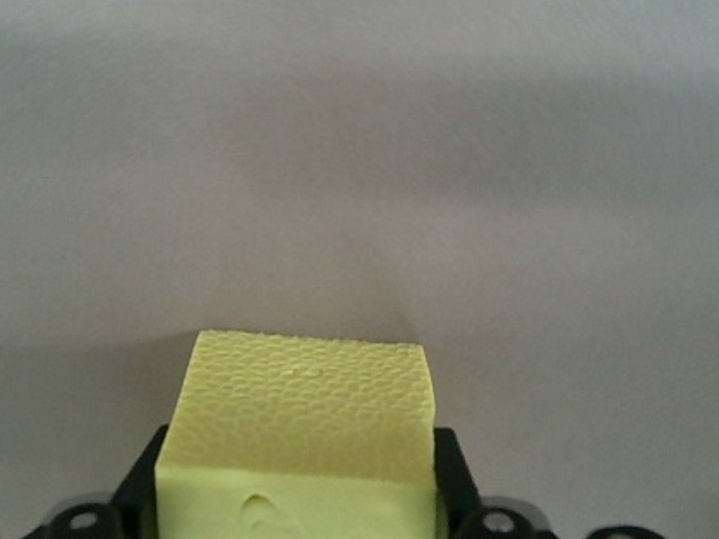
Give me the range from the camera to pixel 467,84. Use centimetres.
around 16.2 centimetres
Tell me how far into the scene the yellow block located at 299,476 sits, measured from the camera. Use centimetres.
around 13.5 centimetres
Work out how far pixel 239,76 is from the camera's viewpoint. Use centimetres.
around 15.8 centimetres
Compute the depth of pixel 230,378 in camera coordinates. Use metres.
around 0.161 metres
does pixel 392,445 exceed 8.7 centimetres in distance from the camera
yes
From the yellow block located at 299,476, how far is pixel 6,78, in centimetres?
around 11.5 centimetres
